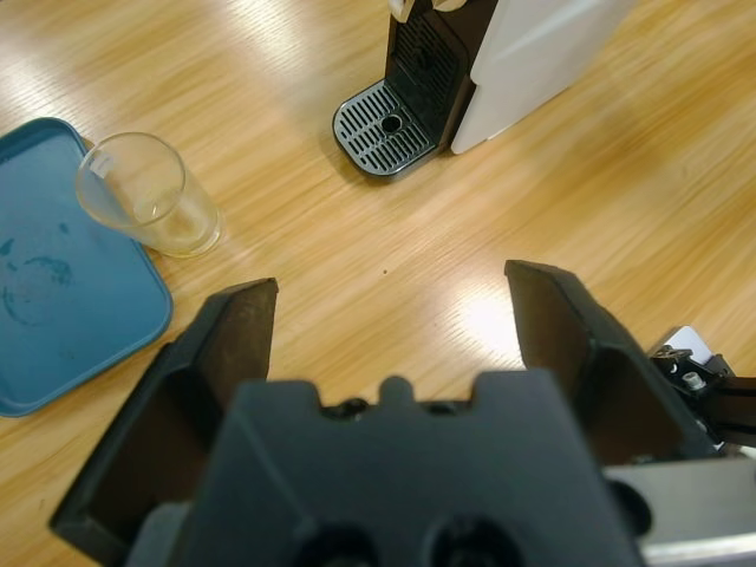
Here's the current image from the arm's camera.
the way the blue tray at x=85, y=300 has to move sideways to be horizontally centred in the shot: right.
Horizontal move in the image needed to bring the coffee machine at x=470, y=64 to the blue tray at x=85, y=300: left.
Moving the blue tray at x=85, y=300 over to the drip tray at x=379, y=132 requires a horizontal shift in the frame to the right.
